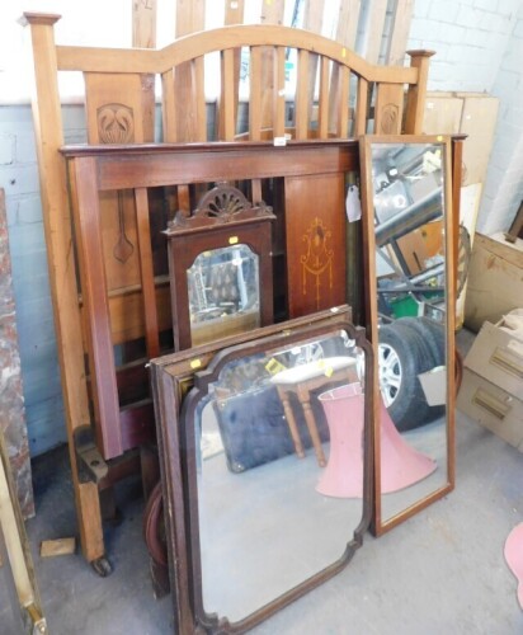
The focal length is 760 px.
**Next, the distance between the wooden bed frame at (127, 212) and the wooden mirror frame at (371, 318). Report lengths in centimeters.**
80.2cm

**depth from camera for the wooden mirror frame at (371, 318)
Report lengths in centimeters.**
230.4cm

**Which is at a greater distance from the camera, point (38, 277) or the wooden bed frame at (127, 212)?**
Point (38, 277)

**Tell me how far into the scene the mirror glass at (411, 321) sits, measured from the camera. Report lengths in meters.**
2.474m

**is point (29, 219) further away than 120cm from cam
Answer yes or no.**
Yes

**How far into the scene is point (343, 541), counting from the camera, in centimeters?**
227.1cm

